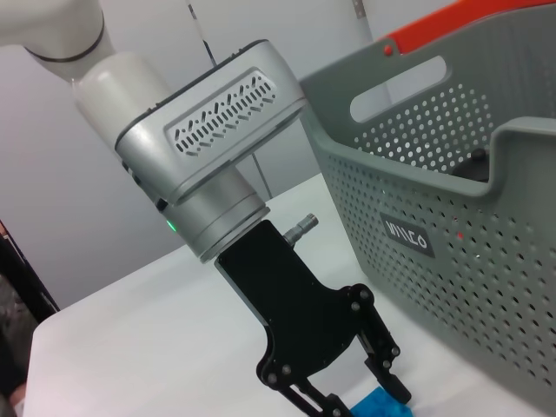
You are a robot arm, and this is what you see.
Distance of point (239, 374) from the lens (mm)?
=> 441 mm
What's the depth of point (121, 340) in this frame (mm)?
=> 569 mm
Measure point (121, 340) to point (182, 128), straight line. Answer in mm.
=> 370 mm
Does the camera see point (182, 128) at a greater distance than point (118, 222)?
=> nope
